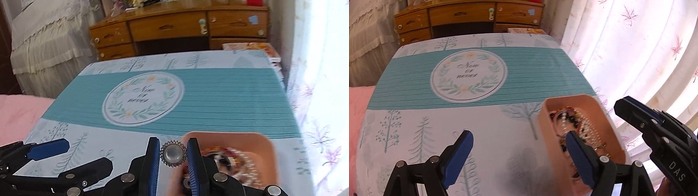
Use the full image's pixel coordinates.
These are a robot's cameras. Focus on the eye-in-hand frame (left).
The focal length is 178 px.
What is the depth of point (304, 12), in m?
0.367
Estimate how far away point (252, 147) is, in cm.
23.4
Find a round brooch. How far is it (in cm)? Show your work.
Pixel: (173, 152)
Edges: (173, 140), (173, 167)
Size in pixels = 167 - 140 = 27 px
Actual size ≈ 1.9 cm
Depth = focal length × actual size / size in pixels = 178 × 1.9 / 27 = 12.5 cm
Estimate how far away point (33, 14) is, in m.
1.247
